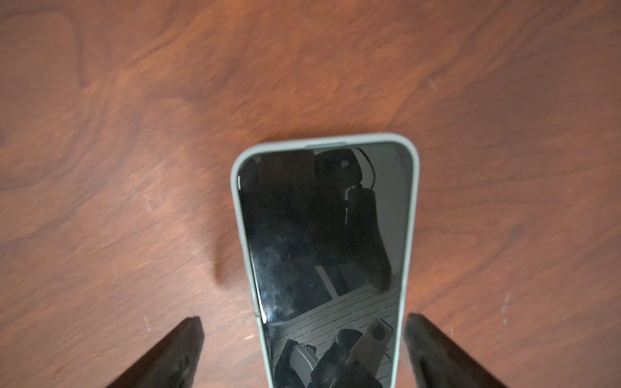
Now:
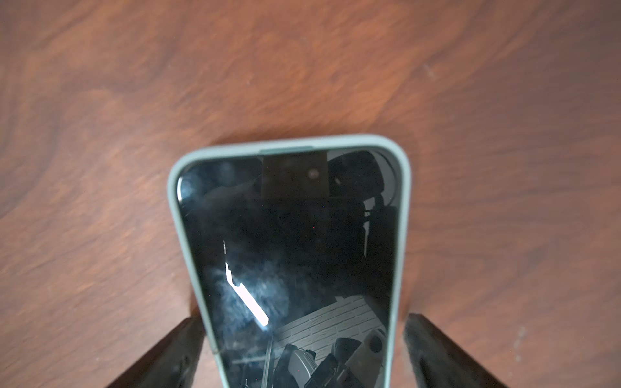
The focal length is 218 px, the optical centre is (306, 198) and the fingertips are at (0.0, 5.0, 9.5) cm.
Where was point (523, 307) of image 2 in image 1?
[508, 276]
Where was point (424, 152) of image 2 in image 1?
[428, 147]
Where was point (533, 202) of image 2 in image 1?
[513, 187]
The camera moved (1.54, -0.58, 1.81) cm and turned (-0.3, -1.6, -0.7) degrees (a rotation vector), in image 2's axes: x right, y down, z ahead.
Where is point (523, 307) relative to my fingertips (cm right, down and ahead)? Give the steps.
In image 1: (508, 276)
Lens distortion: small
Corrected for the turn = (508, 276) rotated by (0.3, 1.6, 0.7) degrees = (518, 279)
Parallax in y = 279 - 307 = -28 px
Pixels from centre = 279 - 198 = 81 px
Depth = (focal length × move down - pixels from centre × move ahead) / parallax = (218 × (-0.58) - 81 × 1.81) / (-28) = (-126.44 - 146.61) / (-28) = -273.05 / (-28) = 9.8 cm
Right of the camera ≈ 9.9 cm
Down from the camera ≈ 4.6 cm
From the fingertips = (right, down, depth) - fingertips = (9.9, 4.6, 9.8) - (0.0, 5.0, 9.5) = (9.9, -0.4, 0.3) cm
Between the fingers? no
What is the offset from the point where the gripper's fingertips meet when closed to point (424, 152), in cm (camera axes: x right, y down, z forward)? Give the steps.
In image 1: (428, 147)
Lens distortion: small
Corrected for the turn = (428, 147) rotated by (0.3, 1.6, 0.7) degrees = (437, 147)
Parallax in x = 437 - 424 = 13 px
Pixels from centre = 437 - 306 = 131 px
Depth = (focal length × move right - pixels from centre × move ahead) / parallax = (218 × 1.54 - 131 × 1.81) / 13 = (335.72 - 237.11) / 13 = 98.61 / 13 = 7.6 cm
Right of the camera = (x - centre x) × depth / focal length = (424 - 306) × 7.6 / 218 = 4.1 cm
Down from the camera = (y - centre y) × depth / focal length = (152 - 198) × 7.6 / 218 = -1.6 cm
From the fingertips = (right, down, depth) - fingertips = (4.1, -1.6, 7.6) - (0.0, 5.0, 9.5) = (4.1, -6.6, -1.9) cm
Between the fingers? no
